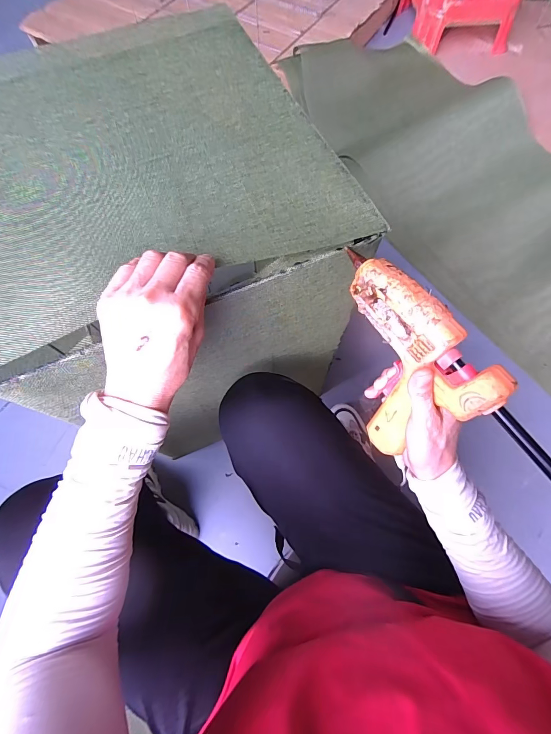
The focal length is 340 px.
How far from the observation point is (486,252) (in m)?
1.019

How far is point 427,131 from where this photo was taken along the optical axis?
1.089 metres

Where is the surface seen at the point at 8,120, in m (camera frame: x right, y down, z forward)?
(-0.312, -0.288, 0.399)

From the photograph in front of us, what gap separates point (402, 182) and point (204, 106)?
84.6 cm

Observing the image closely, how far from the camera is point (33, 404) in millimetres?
333

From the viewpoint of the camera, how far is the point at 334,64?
117.4cm

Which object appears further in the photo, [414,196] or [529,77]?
[529,77]

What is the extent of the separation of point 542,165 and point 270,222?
126.4cm

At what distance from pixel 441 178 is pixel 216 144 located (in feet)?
3.249

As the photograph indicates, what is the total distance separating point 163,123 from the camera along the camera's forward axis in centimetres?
40.3

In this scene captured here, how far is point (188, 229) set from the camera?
1.123 ft

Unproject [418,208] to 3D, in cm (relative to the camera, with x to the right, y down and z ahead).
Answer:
(44.9, -49.8, 106.8)

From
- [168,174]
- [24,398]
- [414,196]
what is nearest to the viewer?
[24,398]

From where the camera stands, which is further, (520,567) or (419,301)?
(520,567)

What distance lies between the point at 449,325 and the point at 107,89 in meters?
0.490

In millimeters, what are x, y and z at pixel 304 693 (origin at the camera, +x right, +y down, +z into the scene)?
(21, 232, 242)

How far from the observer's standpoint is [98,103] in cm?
41.4

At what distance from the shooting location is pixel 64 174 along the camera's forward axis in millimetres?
377

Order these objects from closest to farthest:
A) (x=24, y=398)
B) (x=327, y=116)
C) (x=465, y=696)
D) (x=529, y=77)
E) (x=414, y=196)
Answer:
1. (x=465, y=696)
2. (x=24, y=398)
3. (x=414, y=196)
4. (x=327, y=116)
5. (x=529, y=77)

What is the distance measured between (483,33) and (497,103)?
44.2 cm

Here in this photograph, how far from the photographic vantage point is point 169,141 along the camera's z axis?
392 millimetres

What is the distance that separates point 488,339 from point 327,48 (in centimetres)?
112.9

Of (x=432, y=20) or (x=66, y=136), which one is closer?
(x=66, y=136)
